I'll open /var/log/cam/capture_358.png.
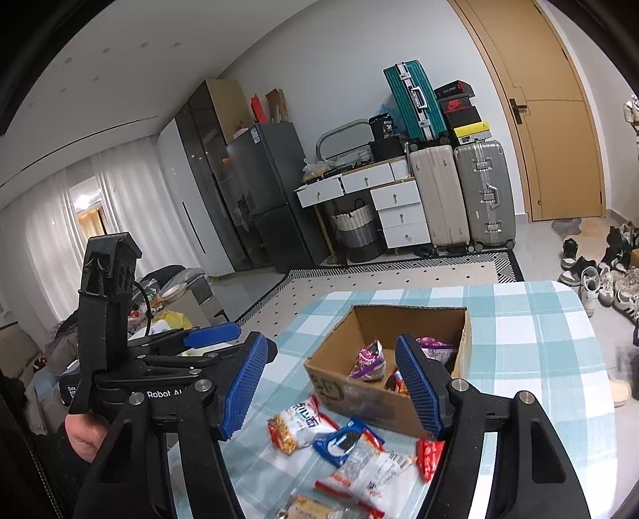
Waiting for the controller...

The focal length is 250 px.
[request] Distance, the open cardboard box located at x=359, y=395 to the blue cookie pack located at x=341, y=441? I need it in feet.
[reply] About 0.3 ft.
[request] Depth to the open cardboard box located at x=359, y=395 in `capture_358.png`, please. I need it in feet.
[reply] About 0.9 ft.
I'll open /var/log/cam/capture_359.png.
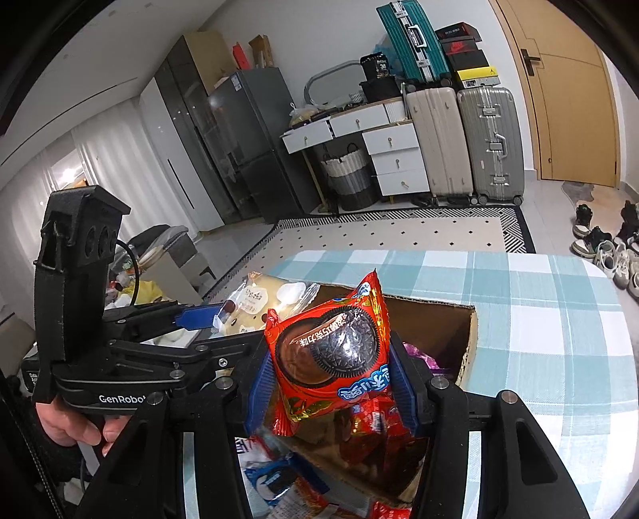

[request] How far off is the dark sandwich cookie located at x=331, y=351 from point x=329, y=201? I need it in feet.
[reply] About 7.3 ft.
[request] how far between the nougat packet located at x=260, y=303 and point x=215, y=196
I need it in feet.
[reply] About 11.5 ft.
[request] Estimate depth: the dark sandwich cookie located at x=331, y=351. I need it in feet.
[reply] About 0.3 ft.
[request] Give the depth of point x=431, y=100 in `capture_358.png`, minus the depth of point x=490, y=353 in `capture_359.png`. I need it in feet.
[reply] 3.5 ft.
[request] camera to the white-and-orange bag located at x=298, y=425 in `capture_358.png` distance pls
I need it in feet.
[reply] About 1.0 ft.
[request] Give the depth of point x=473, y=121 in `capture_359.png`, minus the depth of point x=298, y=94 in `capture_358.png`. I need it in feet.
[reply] -3.3 ft.
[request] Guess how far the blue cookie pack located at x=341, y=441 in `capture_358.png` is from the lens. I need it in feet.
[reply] About 0.9 ft.
